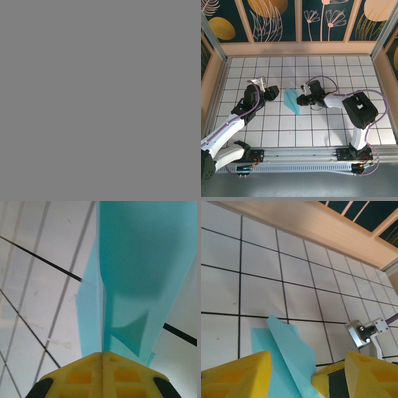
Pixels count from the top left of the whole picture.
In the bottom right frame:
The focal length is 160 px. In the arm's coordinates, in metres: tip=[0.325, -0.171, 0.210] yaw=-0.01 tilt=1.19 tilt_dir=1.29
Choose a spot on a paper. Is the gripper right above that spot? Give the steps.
Paper: pixel (285, 352)
Where the gripper would land: (229, 396)
Gap right in the picture: about 0.068 m
Gap up in the picture: about 0.068 m
Picture right, in the arm's axes = (cos(yaw), sin(yaw)) = (cos(-0.01), sin(-0.01)) = (1.000, -0.010)
Picture up, in the arm's axes = (-sin(yaw), cos(yaw)) = (0.010, 1.000)
Move = gap right * picture right + gap up * picture up = 0.068 * (1.000, -0.010) + 0.068 * (0.010, 1.000) = (0.069, 0.067) m
Goal = tip + move = (0.325, -0.171) + (0.069, 0.067) = (0.394, -0.104) m
Length of the move = sqrt(0.069^2 + 0.067^2) = 0.096 m
Lined up (within 0.02 m)? 0.096 >= 0.02, so no
